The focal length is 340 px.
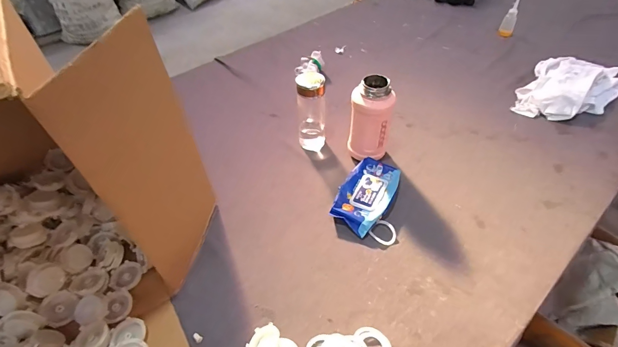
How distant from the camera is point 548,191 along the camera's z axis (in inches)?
32.20

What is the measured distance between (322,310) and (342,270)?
3.65 inches

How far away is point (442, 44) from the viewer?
1.324 meters

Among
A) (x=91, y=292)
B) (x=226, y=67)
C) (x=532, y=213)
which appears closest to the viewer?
(x=91, y=292)

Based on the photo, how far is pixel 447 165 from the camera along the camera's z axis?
0.873 metres

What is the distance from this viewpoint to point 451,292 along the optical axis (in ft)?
2.119

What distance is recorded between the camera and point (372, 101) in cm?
76.1

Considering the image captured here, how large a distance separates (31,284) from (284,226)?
0.472 meters

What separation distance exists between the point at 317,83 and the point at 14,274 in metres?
0.709

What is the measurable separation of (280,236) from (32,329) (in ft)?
1.499

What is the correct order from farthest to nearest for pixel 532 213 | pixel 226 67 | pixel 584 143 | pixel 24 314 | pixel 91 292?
pixel 226 67 > pixel 584 143 > pixel 532 213 > pixel 91 292 > pixel 24 314

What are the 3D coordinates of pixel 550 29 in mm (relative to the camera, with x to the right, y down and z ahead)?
(1014, -604, 1418)

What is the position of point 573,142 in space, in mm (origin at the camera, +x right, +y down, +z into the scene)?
(710, -82, 906)

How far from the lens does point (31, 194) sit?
0.671m

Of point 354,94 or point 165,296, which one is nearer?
point 165,296

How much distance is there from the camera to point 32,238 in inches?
25.18

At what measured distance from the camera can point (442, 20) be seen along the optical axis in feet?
4.839

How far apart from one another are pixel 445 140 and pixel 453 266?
1.355 feet

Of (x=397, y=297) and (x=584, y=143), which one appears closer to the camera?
(x=397, y=297)

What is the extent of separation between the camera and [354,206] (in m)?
0.755

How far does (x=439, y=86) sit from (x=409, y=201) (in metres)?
0.519

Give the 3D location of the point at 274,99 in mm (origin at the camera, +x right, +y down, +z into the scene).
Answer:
(-120, -253, 1162)

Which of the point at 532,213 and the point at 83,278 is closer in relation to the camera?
the point at 83,278
